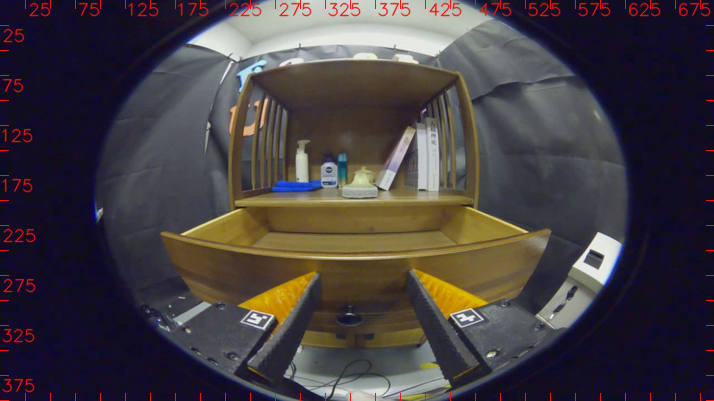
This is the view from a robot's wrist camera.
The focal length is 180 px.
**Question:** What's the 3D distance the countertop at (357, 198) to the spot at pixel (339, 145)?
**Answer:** roughly 40.5 cm

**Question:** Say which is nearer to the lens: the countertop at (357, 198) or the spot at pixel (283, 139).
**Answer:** the countertop at (357, 198)

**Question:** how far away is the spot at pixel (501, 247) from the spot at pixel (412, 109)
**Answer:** roughly 72.0 cm

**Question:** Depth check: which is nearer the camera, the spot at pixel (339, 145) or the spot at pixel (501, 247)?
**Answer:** the spot at pixel (501, 247)

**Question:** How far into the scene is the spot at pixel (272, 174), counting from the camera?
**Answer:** roughly 55.7 cm

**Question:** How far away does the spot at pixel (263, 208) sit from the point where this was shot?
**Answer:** roughly 41.3 cm

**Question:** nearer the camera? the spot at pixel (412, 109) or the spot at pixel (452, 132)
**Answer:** the spot at pixel (452, 132)

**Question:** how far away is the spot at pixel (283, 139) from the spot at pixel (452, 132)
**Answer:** roughly 60.5 cm

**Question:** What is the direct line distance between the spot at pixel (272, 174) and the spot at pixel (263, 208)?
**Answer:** roughly 20.2 cm

